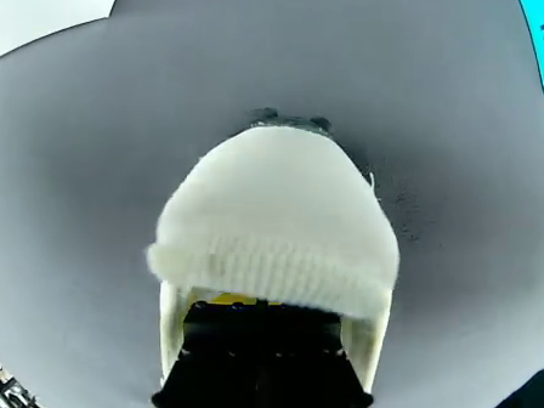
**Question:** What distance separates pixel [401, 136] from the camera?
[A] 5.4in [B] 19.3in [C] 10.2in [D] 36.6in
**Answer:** A

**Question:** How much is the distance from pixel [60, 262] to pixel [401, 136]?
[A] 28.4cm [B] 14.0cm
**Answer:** A

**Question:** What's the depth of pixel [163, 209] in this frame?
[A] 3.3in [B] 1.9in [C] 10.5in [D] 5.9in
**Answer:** D

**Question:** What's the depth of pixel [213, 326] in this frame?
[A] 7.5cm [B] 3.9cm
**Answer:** A

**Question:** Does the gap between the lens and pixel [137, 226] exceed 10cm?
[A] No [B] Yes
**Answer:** B

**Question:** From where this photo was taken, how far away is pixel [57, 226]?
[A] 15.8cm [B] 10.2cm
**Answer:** A

